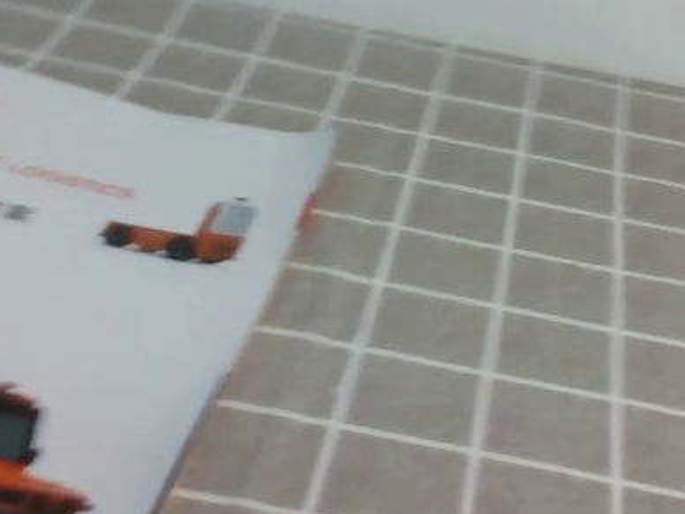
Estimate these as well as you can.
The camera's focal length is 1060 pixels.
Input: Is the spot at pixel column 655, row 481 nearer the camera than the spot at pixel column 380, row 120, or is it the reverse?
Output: spot at pixel column 655, row 481
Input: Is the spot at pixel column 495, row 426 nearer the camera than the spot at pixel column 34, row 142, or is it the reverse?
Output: spot at pixel column 495, row 426
